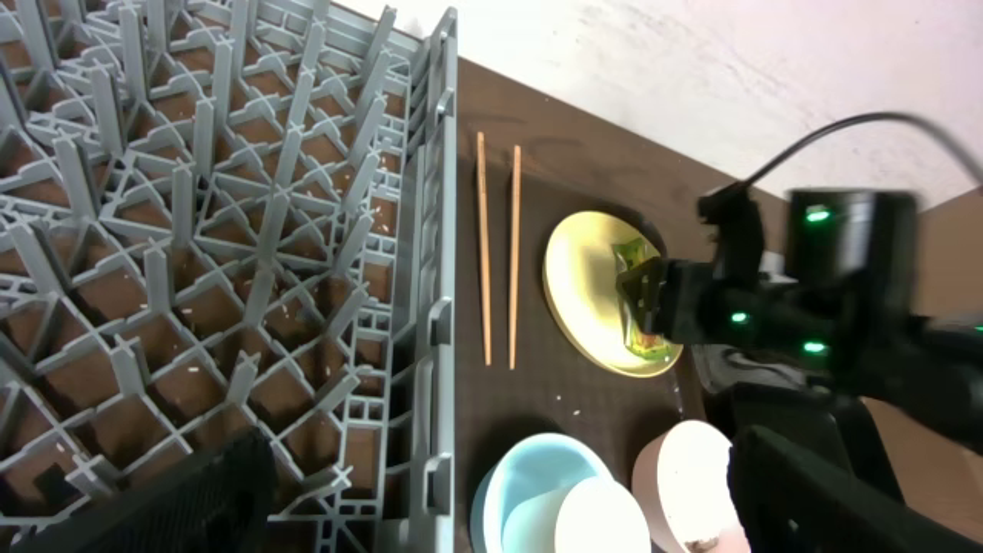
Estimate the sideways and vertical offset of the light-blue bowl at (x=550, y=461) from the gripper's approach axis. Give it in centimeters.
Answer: right by 4.2, down by 22.0
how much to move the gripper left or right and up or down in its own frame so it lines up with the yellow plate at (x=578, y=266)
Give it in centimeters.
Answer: right by 8.6, down by 14.7
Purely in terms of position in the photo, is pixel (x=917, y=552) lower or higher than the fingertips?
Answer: lower
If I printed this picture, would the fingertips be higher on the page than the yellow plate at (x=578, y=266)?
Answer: no
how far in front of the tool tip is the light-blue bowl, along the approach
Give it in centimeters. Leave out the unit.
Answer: 20.8
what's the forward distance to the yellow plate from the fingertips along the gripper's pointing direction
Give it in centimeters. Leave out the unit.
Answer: 40.2
